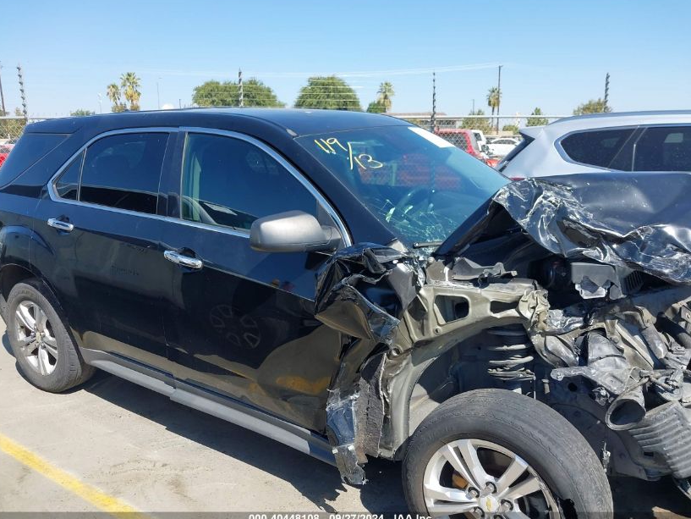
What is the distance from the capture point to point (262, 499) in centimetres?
313

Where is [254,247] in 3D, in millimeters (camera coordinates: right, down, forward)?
(-394, -51, 2592)

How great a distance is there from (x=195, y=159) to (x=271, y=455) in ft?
5.81

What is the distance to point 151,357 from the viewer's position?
139 inches

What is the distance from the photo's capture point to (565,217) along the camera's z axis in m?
2.30

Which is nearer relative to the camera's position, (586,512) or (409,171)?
(586,512)

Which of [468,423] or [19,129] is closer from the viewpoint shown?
[468,423]

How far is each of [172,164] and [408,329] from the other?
1.75m

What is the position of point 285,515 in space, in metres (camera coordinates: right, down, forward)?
(-0.30, 1.28, 3.00)

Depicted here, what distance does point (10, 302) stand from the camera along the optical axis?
4430 millimetres

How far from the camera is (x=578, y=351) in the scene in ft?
7.85

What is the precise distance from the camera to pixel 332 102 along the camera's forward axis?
1448 cm

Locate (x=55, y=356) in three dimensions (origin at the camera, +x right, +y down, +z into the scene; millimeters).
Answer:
(-2075, 689, 4298)

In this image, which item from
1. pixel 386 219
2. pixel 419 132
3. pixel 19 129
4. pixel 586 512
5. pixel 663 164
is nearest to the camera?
pixel 586 512

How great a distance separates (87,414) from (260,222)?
8.06ft

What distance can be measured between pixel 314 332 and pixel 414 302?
0.53m

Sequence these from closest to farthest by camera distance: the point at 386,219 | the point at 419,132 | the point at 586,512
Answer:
1. the point at 586,512
2. the point at 386,219
3. the point at 419,132

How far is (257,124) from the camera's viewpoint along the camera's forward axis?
3.17 m

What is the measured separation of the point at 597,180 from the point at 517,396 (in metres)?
0.94

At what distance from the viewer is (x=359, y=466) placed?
8.69 feet

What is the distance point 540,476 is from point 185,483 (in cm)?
196

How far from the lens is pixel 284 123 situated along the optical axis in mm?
3210
